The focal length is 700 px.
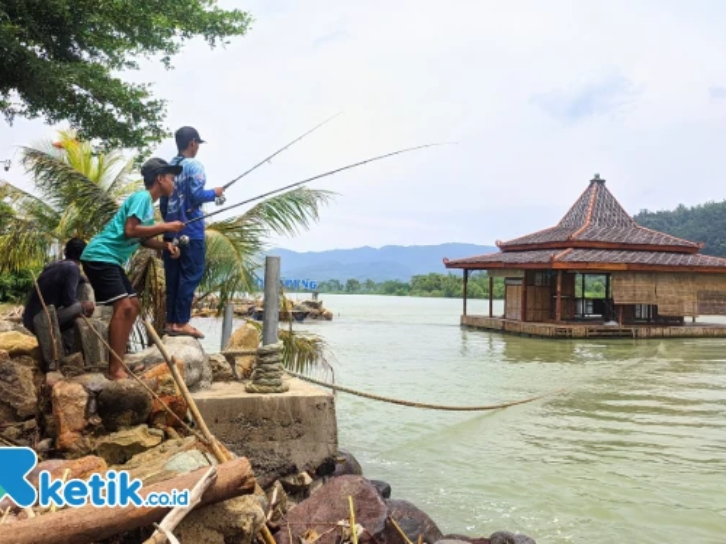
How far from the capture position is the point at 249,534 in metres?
2.97

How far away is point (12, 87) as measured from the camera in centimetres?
563

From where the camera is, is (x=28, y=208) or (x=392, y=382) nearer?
(x=28, y=208)

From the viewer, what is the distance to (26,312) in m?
4.58

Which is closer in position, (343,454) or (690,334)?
(343,454)

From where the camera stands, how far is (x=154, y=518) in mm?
2634

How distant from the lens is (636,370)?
48.5 feet

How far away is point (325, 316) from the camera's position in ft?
116

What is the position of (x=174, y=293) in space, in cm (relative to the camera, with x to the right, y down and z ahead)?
(-128, 15, 479)

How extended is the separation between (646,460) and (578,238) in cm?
1648

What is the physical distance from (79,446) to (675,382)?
11.9 metres

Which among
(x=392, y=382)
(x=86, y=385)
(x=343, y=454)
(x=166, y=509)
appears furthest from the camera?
(x=392, y=382)

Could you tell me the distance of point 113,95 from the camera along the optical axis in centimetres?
655

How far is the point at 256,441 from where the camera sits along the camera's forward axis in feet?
14.6

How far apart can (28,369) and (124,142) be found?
3748 mm

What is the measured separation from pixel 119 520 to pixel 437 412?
765 cm

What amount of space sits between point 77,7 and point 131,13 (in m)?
0.71

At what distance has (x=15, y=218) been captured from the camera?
719 cm

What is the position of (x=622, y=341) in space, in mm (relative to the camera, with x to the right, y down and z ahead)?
(8034, 2161, 21587)

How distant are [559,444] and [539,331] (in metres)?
14.5

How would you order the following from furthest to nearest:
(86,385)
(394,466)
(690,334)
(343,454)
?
(690,334)
(394,466)
(343,454)
(86,385)

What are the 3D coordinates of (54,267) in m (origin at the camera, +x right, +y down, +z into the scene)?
(-1.98, -0.03, 4.53)

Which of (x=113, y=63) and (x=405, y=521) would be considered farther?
(x=113, y=63)
